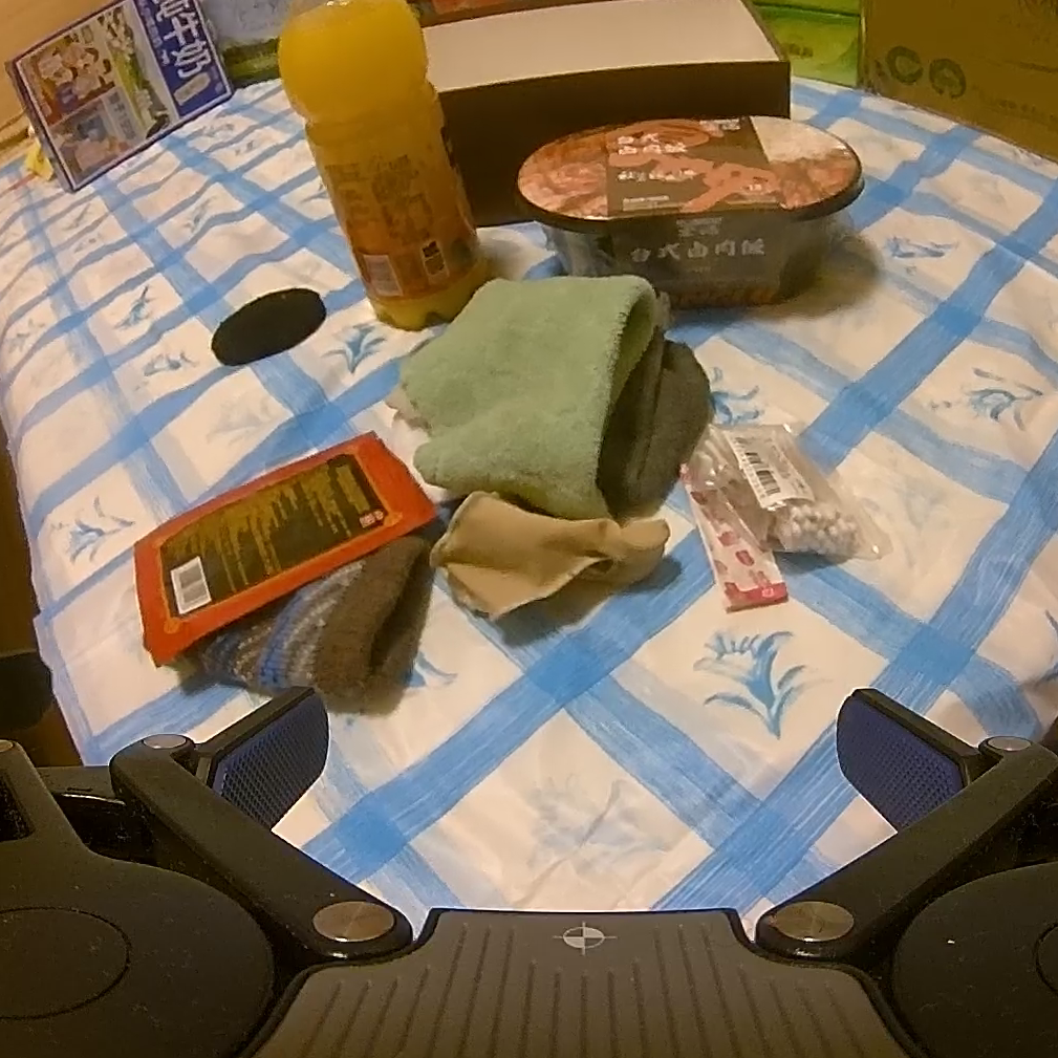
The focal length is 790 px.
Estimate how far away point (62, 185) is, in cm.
88.9
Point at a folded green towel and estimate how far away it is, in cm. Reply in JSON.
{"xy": [543, 391], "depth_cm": 36.8}
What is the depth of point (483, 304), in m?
0.432
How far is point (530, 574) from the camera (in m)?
0.342
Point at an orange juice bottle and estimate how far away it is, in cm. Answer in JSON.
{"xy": [375, 139], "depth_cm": 41.2}
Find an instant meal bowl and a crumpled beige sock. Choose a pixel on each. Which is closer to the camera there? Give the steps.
Instant meal bowl: pixel (685, 202), depth ≈ 41.4 cm
Crumpled beige sock: pixel (554, 564), depth ≈ 34.2 cm
Depths: 34.2 < 41.4
Closer: crumpled beige sock
